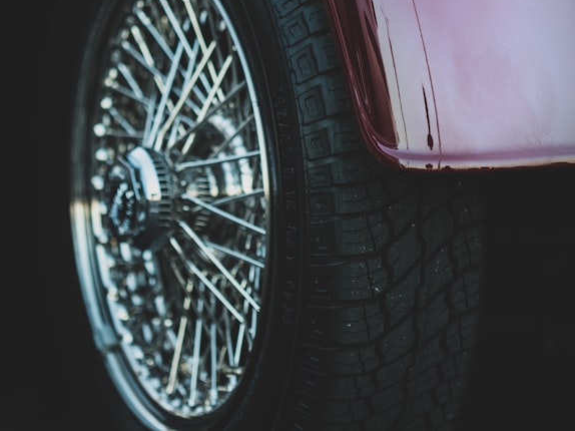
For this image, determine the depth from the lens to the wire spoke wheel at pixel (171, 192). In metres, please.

1.38 meters

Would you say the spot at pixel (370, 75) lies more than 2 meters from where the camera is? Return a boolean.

False

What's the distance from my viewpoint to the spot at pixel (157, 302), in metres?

1.45 meters

